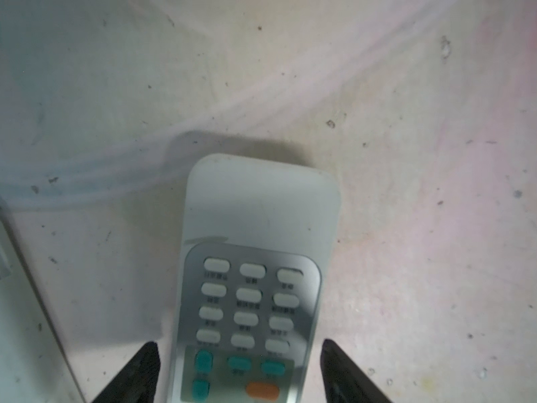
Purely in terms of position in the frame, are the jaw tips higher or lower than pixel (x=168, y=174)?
Lower
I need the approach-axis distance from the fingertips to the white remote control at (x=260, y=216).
Approximately 0.012 m
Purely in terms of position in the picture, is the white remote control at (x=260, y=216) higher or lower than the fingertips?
Higher
